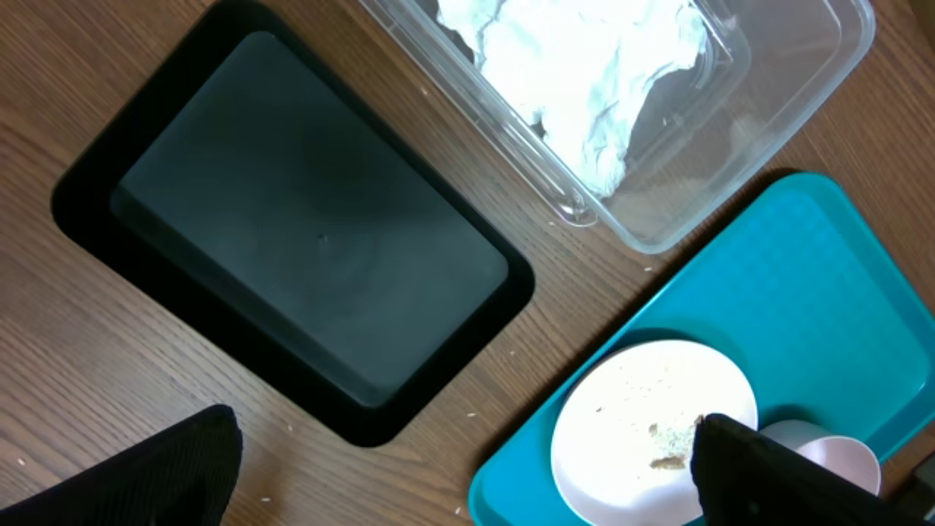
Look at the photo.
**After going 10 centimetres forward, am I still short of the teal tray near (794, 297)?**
yes

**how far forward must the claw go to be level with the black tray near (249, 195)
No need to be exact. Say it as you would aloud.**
twenty-five centimetres

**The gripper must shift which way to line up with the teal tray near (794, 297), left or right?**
right

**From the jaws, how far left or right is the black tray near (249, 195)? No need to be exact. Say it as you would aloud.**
left: sixteen centimetres

